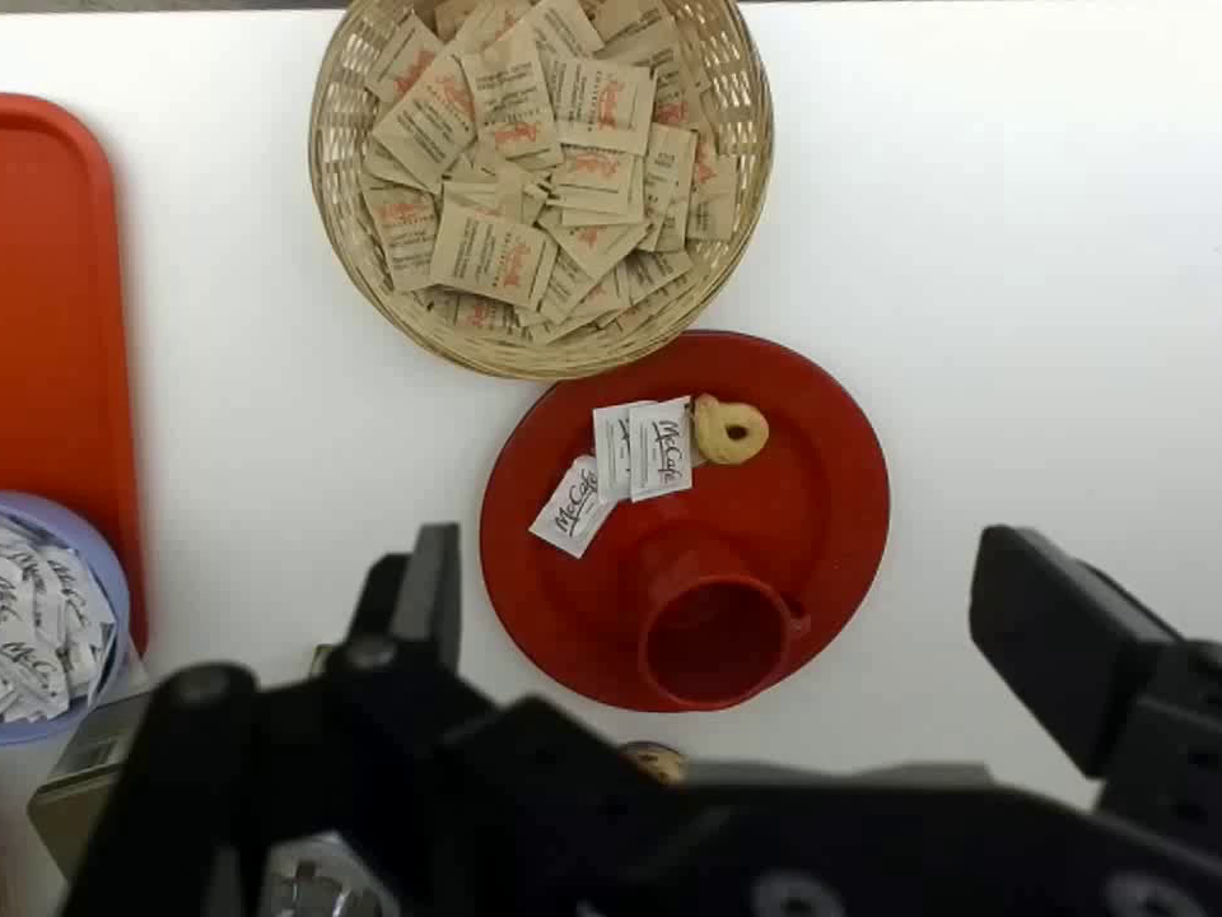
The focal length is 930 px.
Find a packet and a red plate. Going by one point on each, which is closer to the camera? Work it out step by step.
Packet: at (397, 205), depth ≈ 50.5 cm
Red plate: at (793, 504), depth ≈ 62.2 cm
Compare the depths: 50.5 < 62.2
Closer: packet
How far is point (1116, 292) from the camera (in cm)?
58.2
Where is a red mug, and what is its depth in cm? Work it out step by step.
Pixel: (719, 625)
Edges: (632, 563), (764, 687)
Apparent size = √((764 - 632)² + (687 - 563)²) = 181 px
Physical size ≈ 11.2 cm
Distance = focal length · physical size / apparent size = 930 · 11.2 / 181 = 57.5 cm
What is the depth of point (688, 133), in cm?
50.0
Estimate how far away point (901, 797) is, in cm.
9.5
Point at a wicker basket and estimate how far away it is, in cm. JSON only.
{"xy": [595, 348], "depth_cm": 52.9}
